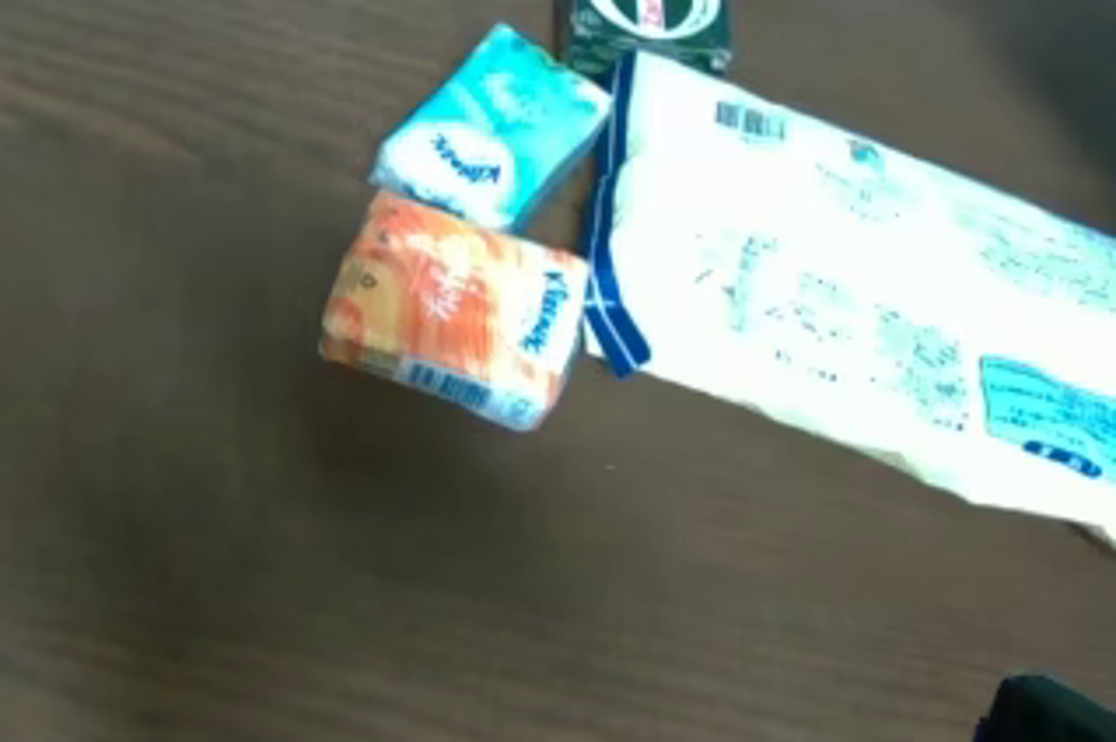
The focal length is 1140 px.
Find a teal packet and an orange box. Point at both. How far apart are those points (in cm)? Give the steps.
Teal packet: pixel (484, 148), depth ≈ 37.0 cm
Orange box: pixel (453, 309), depth ≈ 34.5 cm
Gap in the image plane ≈ 5.4 cm
Depth gap = 37.0 − 34.5 = 2.5 cm
Straight-line distance = √(gap in the image plane² + depth gap²) = √(5.4² + 2.5²) = 6.0 cm
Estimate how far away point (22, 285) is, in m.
0.352
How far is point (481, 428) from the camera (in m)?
0.360
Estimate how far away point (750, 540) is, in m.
0.360
